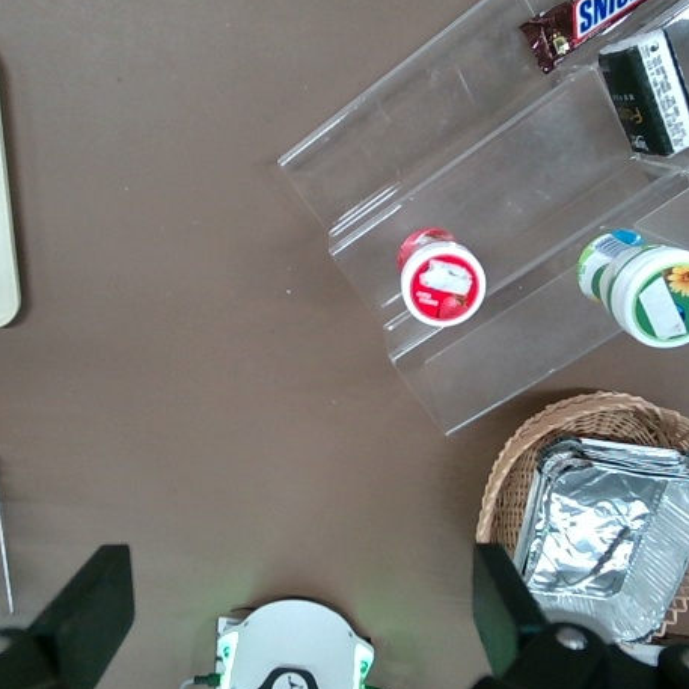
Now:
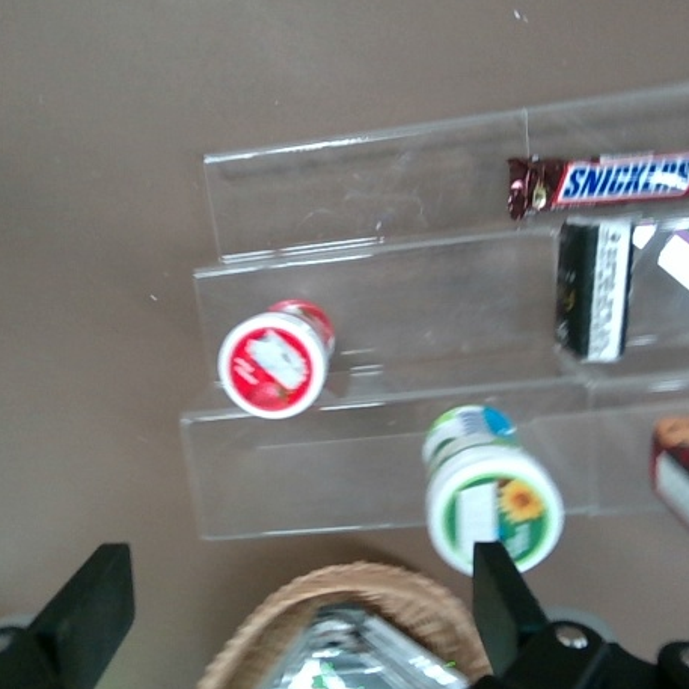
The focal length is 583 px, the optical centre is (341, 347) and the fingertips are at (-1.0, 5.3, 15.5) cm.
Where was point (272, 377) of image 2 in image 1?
[448, 293]
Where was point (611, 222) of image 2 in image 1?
[645, 36]
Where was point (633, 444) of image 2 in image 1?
out of view
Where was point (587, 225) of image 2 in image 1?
[625, 49]
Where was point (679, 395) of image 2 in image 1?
out of view
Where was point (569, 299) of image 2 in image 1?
[636, 115]
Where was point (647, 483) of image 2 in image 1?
out of view
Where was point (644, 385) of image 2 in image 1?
out of view
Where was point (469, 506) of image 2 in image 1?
[651, 301]
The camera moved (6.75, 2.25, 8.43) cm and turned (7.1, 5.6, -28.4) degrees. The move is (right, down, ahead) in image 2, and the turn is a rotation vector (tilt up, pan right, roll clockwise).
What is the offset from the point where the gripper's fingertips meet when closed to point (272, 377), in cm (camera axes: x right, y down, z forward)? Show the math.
In image 1: (448, 293)
Lens distortion: small
Corrected for the turn = (448, 293) rotated by (-7.1, -5.6, 28.4) degrees = (387, 406)
Disparity in x = 387 - 272 = 115 px
Pixels from centre = 387 - 341 = 46 px
Depth = (focal length × move right - pixels from centre × move ahead) / disparity = (583 × 6.75 - 46 × 8.43) / 115 = (3935.25 - 387.78) / 115 = 3547.47 / 115 = 30.8 cm
Right of the camera = (x - centre x) × depth / focal length = (272 - 341) × 30.8 / 583 = -3.6 cm
Down from the camera = (y - centre y) × depth / focal length = (377 - 347) × 30.8 / 583 = 1.6 cm
From the fingertips = (right, down, depth) - fingertips = (-3.6, 1.6, 30.8) - (-1.0, 5.3, 15.5) = (-2.6, -3.7, 15.3) cm
Between the fingers? no
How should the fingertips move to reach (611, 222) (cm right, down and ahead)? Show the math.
In image 1: (645, 36)
Lens distortion: small
Corrected for the turn = (645, 36) rotated by (-7.1, -5.6, 28.4) degrees = (651, 283)
Disparity in y = 283 - 222 = 61 px
Pixels from centre = 283 - 347 = -64 px
Depth = (focal length × move down - pixels from centre × move ahead) / disparity = (583 × 2.25 - (-64) × 8.43) / 61 = (1311.75 - (-539.52)) / 61 = 1851.27 / 61 = 30.3 cm
Right of the camera = (x - centre x) × depth / focal length = (611 - 341) × 30.3 / 583 = 14.0 cm
Down from the camera = (y - centre y) × depth / focal length = (222 - 347) × 30.3 / 583 = -6.5 cm
From the fingertips = (right, down, depth) - fingertips = (14.0, -6.5, 30.3) - (-1.0, 5.3, 15.5) = (15.0, -11.8, 14.8) cm
Between the fingers? no
